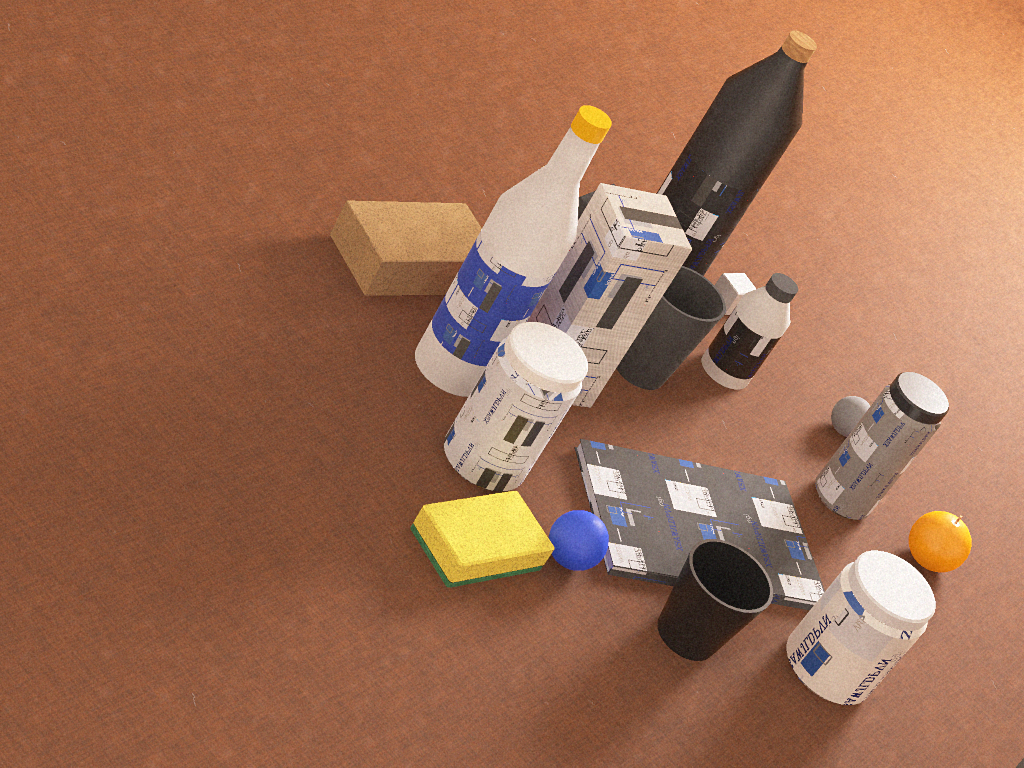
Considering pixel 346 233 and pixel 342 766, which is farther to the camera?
pixel 346 233

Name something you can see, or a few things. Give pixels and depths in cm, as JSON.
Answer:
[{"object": "sponge", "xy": [481, 538], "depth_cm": 164.0}, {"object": "jar", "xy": [516, 406], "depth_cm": 166.7}]

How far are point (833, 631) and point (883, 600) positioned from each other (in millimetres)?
54

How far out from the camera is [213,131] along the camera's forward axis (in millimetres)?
1943

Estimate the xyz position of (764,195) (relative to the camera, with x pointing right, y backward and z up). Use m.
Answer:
(0.297, -2.329, 0.222)

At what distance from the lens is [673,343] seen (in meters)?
1.90

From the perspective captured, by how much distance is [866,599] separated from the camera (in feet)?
5.46

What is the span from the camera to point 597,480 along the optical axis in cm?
179.1

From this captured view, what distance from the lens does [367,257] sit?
1.85 m

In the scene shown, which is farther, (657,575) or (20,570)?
(657,575)

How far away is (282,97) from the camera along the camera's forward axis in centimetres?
203.9

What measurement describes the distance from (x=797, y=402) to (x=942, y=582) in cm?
24.4

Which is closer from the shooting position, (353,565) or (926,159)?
(353,565)

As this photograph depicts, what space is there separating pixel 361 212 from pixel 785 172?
0.71 meters

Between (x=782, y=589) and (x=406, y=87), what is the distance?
72.2 cm

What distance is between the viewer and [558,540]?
66.11 inches

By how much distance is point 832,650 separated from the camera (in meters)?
1.70

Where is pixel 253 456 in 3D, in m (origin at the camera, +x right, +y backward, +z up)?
(-0.214, -1.638, -0.060)
